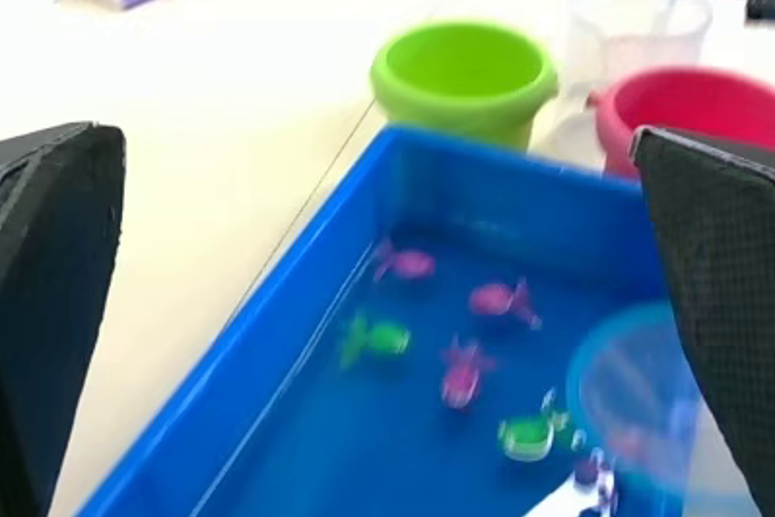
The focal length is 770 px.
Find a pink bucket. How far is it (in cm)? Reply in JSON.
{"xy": [709, 102], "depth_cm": 46.5}
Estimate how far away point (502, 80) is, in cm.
54.6
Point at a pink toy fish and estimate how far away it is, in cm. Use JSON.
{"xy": [467, 364], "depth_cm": 38.8}
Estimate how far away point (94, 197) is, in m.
0.09
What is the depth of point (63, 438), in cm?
7.6
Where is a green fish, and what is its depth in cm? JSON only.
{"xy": [385, 337], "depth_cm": 40.6}
